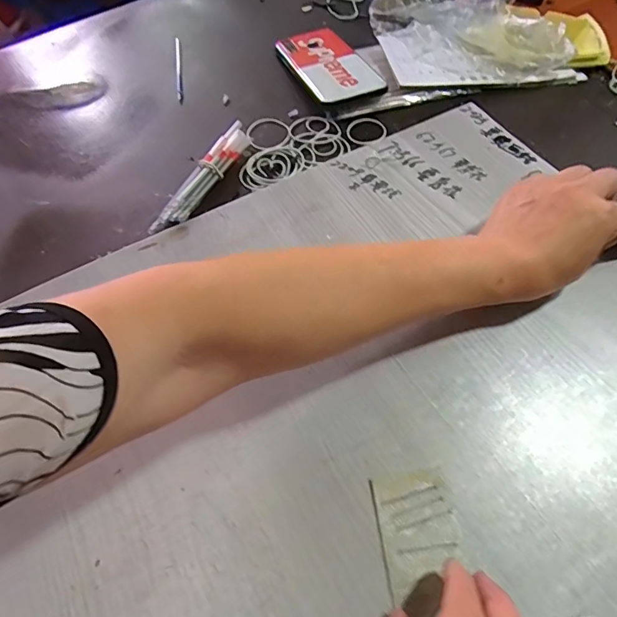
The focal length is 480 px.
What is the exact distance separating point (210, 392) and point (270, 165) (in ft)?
0.884

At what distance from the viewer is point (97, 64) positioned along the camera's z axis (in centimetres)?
56.8

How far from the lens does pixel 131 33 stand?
2.037 feet

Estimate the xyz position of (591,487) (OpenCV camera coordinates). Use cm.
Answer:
(18.1, 11.4, 30.8)

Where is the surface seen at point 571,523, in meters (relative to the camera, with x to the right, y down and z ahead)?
(0.162, 0.133, 0.298)

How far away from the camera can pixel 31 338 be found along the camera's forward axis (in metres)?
0.194

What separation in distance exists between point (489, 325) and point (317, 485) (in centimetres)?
17.9

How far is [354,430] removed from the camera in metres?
0.330

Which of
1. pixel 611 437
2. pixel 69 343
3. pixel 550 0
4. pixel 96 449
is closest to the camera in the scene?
pixel 69 343

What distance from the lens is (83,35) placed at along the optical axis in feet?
1.939

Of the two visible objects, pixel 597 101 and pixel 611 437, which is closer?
pixel 611 437

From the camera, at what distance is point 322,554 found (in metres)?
0.292

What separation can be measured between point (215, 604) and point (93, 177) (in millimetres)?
382

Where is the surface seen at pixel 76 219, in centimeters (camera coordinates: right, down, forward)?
(-21.6, -8.3, 44.9)

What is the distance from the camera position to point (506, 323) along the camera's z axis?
1.231 feet

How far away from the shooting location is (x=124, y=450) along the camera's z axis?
31.8cm

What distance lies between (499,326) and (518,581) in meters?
0.172

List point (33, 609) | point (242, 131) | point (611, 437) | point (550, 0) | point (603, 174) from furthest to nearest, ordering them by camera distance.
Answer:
point (550, 0) → point (242, 131) → point (603, 174) → point (611, 437) → point (33, 609)

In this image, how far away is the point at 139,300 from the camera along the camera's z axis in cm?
23.0

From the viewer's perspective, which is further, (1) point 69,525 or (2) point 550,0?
(2) point 550,0

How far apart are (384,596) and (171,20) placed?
65.2 cm

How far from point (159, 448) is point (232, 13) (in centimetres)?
56.1

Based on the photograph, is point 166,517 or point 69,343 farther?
point 166,517
